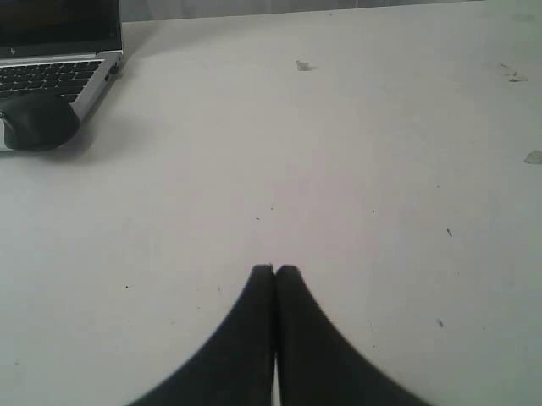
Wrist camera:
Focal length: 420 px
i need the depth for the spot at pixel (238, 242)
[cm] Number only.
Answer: 30.3
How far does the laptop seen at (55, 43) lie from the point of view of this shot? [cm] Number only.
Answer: 53.3
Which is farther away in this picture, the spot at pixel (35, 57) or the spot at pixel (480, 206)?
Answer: spot at pixel (35, 57)
